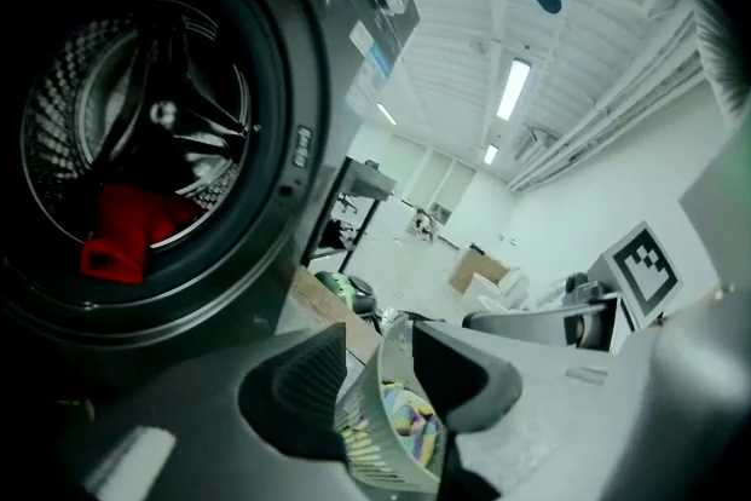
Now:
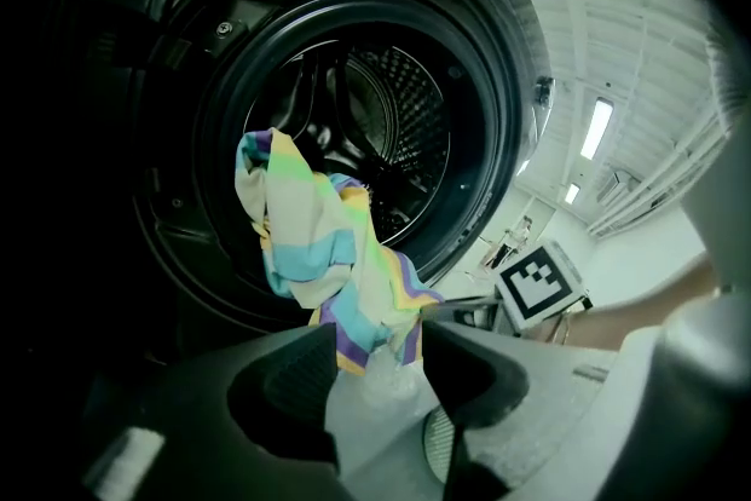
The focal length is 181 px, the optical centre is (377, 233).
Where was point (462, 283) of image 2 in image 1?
[389, 251]
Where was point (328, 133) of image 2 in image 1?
[172, 108]
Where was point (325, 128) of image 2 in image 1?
[168, 103]
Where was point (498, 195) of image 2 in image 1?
[320, 129]
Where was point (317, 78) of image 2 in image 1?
[154, 50]
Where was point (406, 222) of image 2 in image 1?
[227, 192]
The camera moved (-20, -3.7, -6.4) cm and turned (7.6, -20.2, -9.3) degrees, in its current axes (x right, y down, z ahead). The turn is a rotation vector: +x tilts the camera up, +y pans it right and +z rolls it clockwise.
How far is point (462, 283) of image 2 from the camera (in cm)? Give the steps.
Same point in image 1: (389, 251)
Lens distortion: small
Corrected for the turn = (389, 251) rotated by (-7.6, 20.2, 9.3) degrees = (453, 286)
Shift in x = 453 - 462 = -9 px, too small to triangulate
Depth by eye: about 231.2 cm
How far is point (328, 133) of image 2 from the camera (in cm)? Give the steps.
Same point in image 1: (172, 108)
Lens distortion: too large to triangulate
Depth by eye: about 52.3 cm
